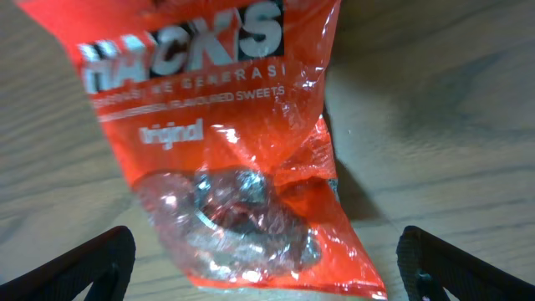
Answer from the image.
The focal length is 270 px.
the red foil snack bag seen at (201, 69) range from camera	0.090 m
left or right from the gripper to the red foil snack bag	left
